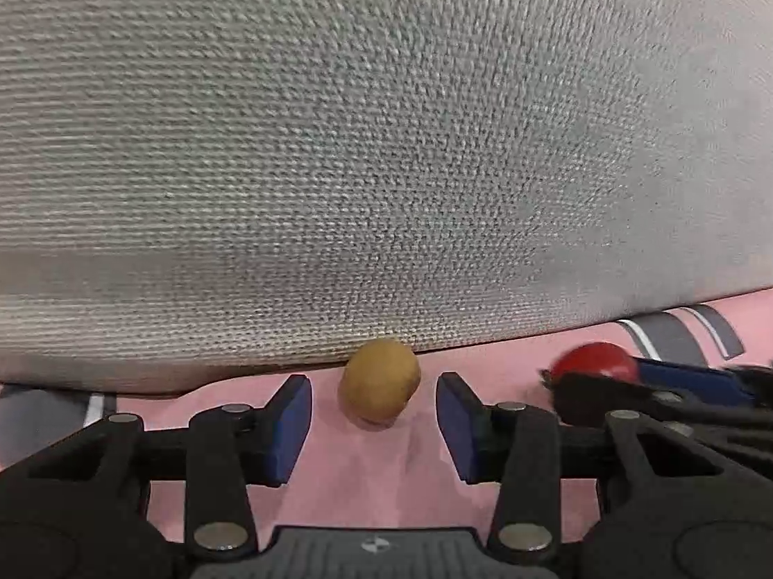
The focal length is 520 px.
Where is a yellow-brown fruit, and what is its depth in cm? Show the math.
Location: (381, 376)
Edges: (356, 415), (402, 343)
Apparent size = sqrt((402 - 356)**2 + (415 - 343)**2) = 85 px
Actual size ~ 2.8 cm
Distance = focal length * actual size / apparent size = 520 * 2.8 / 85 = 17.1 cm
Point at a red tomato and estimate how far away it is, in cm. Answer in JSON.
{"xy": [597, 358], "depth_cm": 16.3}
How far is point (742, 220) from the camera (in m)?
0.230
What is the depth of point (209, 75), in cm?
11.2
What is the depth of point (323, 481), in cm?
15.4
